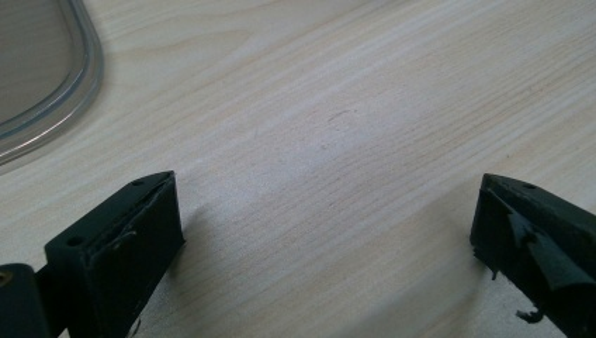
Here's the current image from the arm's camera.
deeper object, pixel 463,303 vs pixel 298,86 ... pixel 298,86
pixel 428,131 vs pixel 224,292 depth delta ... 23 millimetres
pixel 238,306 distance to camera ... 90 millimetres
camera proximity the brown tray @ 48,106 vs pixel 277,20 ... the brown tray @ 48,106
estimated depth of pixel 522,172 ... 108 millimetres
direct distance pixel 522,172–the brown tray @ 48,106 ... 179 millimetres
